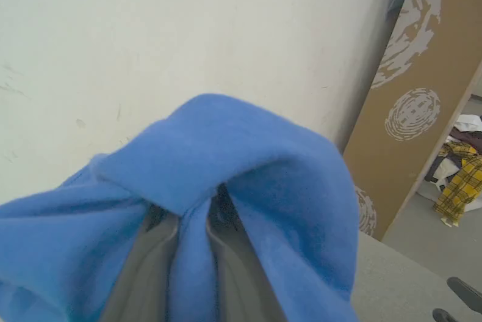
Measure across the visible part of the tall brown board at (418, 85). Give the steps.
Actual span ≈ 25.3 cm
Edge pixels: (378, 66), (463, 106)
Span in pixels = √((463 − 378)² + (106 − 66)²) = 94 px
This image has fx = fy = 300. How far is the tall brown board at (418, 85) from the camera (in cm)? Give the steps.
Distance from the camera = focal length × actual span ÷ span in pixels = 300 × 25.3 ÷ 94 = 80.7 cm
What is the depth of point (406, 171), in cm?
95.0
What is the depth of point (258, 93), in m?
0.688
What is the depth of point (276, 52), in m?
0.661
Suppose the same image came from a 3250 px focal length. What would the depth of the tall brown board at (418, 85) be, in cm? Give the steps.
Distance from the camera = focal length × actual span ÷ span in pixels = 3250 × 25.3 ÷ 94 = 874.7 cm
